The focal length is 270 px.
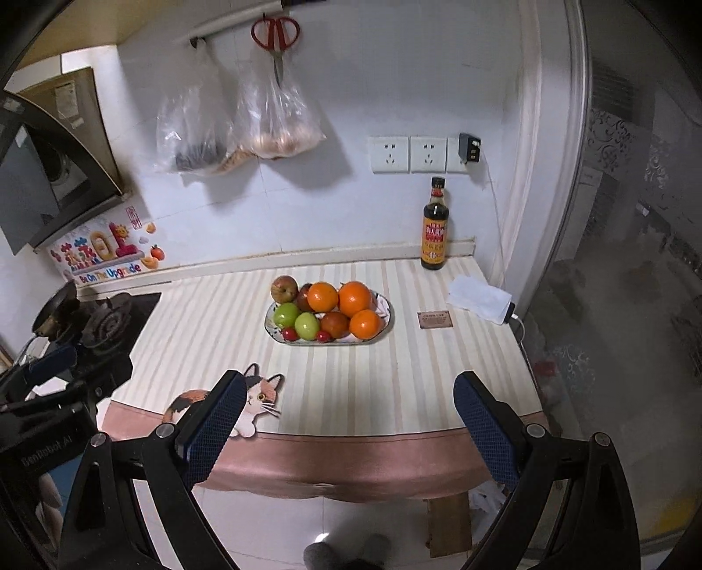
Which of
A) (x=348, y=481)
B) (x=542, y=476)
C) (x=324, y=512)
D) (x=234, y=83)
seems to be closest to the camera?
(x=542, y=476)

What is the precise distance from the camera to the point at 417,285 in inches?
26.00

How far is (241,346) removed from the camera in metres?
0.573

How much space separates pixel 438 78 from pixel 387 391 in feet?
2.117

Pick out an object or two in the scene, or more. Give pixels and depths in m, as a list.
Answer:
- white cloth (481, 298): 0.582 m
- oval patterned plate (388, 314): 0.569 m
- small brown card (435, 319): 0.580 m
- dark sauce bottle (435, 228): 0.611 m

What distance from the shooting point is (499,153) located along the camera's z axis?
0.524 m

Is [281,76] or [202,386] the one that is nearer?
[281,76]

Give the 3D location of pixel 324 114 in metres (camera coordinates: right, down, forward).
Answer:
(-0.054, -0.392, 0.486)

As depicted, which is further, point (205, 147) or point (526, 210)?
point (526, 210)

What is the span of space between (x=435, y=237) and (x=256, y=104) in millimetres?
496

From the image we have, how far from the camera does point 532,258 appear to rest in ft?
1.874

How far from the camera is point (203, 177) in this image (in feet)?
1.874

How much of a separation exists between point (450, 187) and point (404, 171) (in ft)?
0.410

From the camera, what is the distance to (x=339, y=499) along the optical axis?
1.401 ft

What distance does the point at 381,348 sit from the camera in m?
0.541

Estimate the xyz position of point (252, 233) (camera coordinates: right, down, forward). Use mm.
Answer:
(-266, -178, 701)

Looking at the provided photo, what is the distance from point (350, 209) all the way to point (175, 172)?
0.427m

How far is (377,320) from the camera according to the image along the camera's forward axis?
1.695ft
